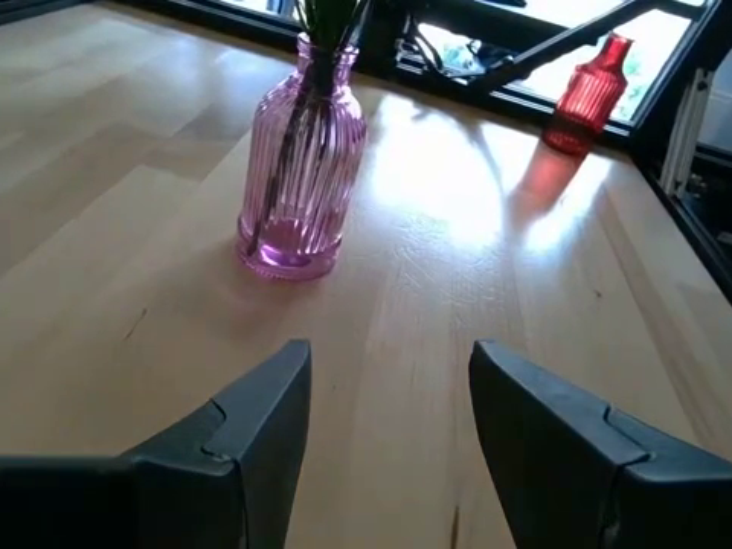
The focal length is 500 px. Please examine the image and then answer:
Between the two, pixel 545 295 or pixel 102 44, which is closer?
pixel 545 295

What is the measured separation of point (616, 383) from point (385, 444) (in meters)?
0.167

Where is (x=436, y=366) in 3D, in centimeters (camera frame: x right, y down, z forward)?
(3.9, 5.2, 27.9)

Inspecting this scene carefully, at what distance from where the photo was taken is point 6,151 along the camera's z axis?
323 millimetres

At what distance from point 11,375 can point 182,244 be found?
0.400 feet

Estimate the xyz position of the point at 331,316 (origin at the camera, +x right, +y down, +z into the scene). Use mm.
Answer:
(-20, 25, 288)

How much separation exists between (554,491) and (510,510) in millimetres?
15

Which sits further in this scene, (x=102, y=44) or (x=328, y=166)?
(x=102, y=44)

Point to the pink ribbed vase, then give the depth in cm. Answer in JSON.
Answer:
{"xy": [299, 176], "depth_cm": 26.5}

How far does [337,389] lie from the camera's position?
9.72 inches

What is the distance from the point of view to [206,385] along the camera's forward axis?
0.227 metres

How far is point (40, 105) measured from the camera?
38.2cm

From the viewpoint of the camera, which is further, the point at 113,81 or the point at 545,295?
the point at 113,81

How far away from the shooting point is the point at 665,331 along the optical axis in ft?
1.231

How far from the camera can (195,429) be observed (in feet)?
0.214

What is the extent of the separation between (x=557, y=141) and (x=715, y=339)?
31.6cm

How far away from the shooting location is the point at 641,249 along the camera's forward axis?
47.5 centimetres

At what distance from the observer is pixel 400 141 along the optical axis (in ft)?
1.706
